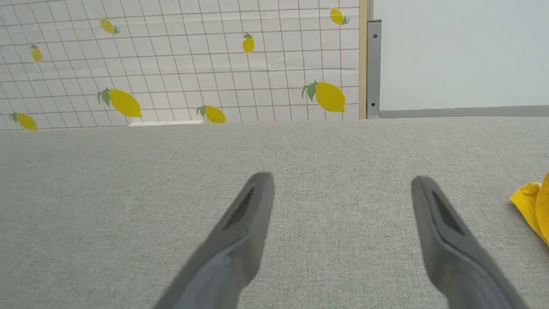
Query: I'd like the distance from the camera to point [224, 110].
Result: approx. 1025 millimetres
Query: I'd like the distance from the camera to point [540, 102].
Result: approx. 1008 millimetres
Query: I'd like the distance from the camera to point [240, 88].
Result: approx. 978 millimetres
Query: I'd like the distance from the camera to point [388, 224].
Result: approx. 263 millimetres
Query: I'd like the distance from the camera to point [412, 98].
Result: approx. 1077 millimetres
